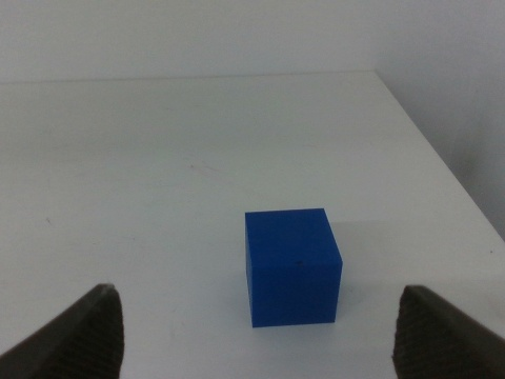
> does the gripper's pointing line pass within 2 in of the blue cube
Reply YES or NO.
NO
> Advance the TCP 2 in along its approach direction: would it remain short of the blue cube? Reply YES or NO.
YES
